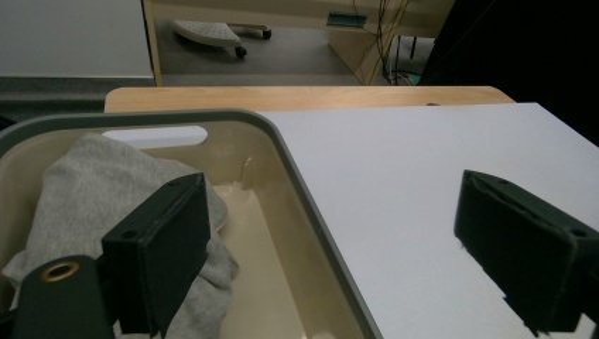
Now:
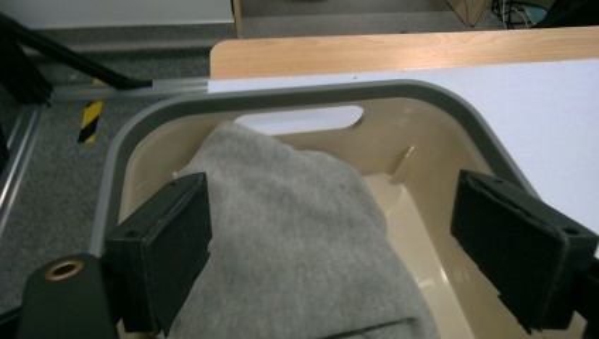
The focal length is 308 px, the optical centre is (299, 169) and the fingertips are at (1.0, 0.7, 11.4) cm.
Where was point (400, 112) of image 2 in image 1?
[233, 131]
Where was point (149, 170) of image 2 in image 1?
[20, 172]
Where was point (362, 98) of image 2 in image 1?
[202, 120]
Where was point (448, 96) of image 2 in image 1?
[262, 120]
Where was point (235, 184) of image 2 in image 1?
[89, 171]
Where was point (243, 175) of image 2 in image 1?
[96, 166]
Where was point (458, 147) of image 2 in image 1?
[272, 157]
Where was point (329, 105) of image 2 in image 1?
[176, 124]
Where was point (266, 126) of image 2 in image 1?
[132, 141]
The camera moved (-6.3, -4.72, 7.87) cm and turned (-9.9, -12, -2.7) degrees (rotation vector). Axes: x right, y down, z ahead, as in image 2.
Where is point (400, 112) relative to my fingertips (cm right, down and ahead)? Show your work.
In image 1: (233, 131)
Lens distortion: small
Without the rotation = (233, 131) rotated by (9.9, 12, 2.7) degrees = (301, 75)
Shift in x = 301 - 400 = -99 px
Pixels from centre = 301 - 299 = 2 px
Depth = (focal length * move right - pixels from centre * move ahead) / shift = (308 * (-6.3) - 2 * 7.87) / (-99) = (-1940.4 - 15.74) / (-99) = -1956.14 / (-99) = 19.8 cm
Right of the camera = (x - centre x) * depth / focal length = (400 - 299) * 19.8 / 308 = 6.5 cm
Down from the camera = (y - centre y) * depth / focal length = (112 - 169) * 19.8 / 308 = -3.7 cm
Offset = (right, down, depth) - fingertips = (6.5, -3.7, 19.8) - (1.0, 0.7, 11.4) = (5.5, -4.4, 8.4) cm
Between the fingers? no
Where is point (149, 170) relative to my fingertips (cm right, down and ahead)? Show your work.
In image 1: (20, 172)
Lens distortion: small
Without the rotation = (20, 172) rotated by (9.9, 12, 2.7) degrees = (118, 111)
Shift in y = 111 - 170 = -59 px
Pixels from centre = 111 - 169 = -58 px
Depth = (focal length * move down - pixels from centre * move ahead) / shift = (308 * (-4.72) - (-58) * 7.87) / (-59) = (-1453.76 - (-456.46)) / (-59) = -997.3 / (-59) = 16.9 cm
Right of the camera = (x - centre x) * depth / focal length = (149 - 299) * 16.9 / 308 = -8.2 cm
Down from the camera = (y - centre y) * depth / focal length = (170 - 169) * 16.9 / 308 = 0.1 cm
Offset = (right, down, depth) - fingertips = (-8.2, 0.1, 16.9) - (1.0, 0.7, 11.4) = (-9.2, -0.6, 5.5) cm
Between the fingers? no
